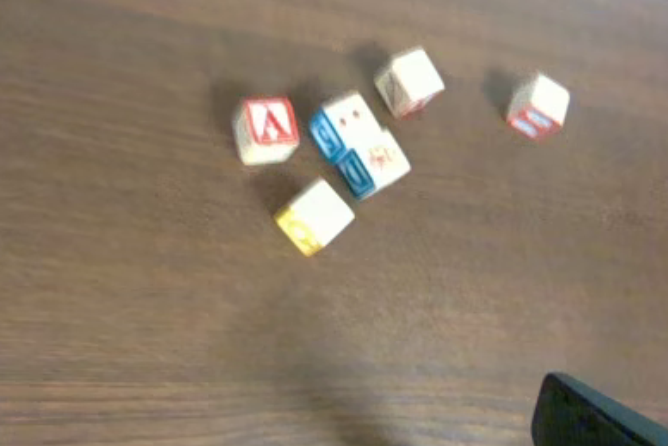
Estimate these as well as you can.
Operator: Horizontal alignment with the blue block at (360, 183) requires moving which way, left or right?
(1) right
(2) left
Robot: 1
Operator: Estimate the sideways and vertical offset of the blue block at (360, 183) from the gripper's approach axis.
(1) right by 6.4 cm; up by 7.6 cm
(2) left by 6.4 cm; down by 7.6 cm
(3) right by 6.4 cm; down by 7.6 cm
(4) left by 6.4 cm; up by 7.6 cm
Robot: 3
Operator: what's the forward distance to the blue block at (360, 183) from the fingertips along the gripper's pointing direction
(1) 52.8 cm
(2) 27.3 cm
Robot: 2
